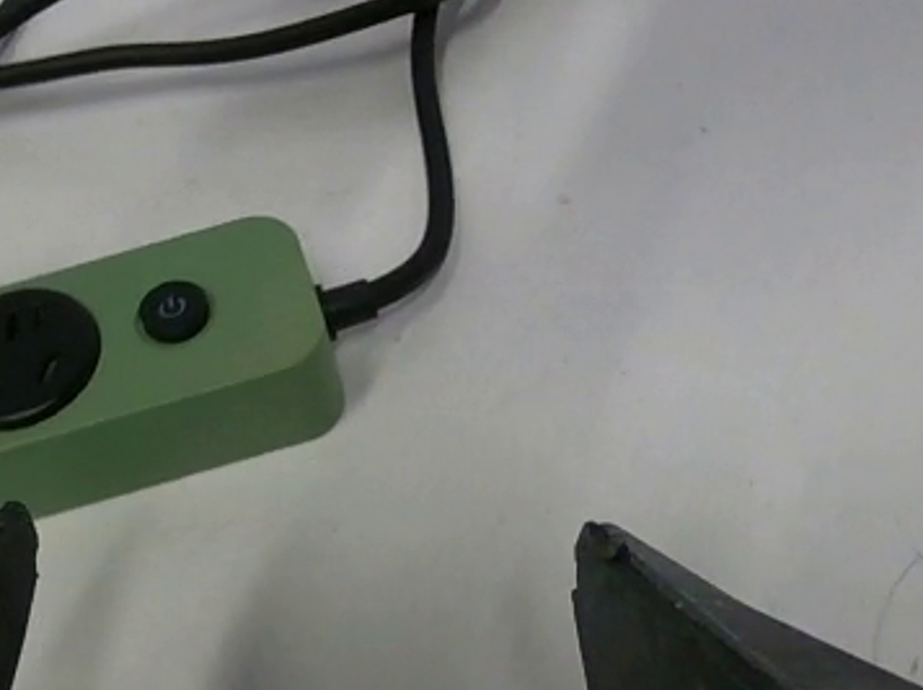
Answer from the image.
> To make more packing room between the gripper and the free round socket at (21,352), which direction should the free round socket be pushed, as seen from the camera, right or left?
Left
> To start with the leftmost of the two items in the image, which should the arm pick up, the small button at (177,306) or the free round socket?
The free round socket
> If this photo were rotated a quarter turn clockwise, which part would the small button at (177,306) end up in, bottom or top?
Top
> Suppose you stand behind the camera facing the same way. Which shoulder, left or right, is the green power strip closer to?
Left
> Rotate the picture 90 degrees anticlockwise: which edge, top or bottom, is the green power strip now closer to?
Bottom
